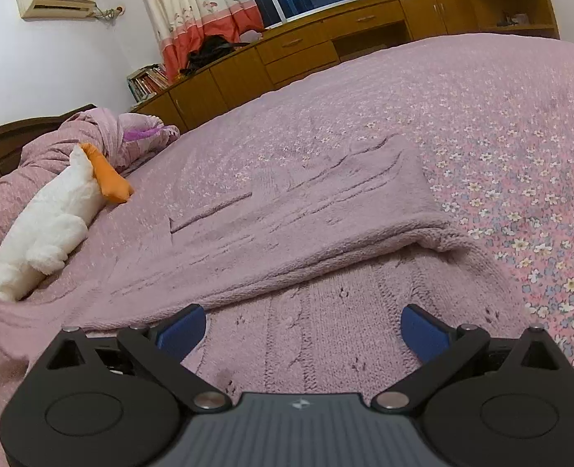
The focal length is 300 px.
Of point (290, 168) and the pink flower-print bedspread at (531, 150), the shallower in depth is the pink flower-print bedspread at (531, 150).
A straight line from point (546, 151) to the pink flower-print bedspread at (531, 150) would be 0.015 meters long.
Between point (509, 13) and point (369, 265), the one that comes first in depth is point (369, 265).
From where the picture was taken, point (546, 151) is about 0.185 meters away.
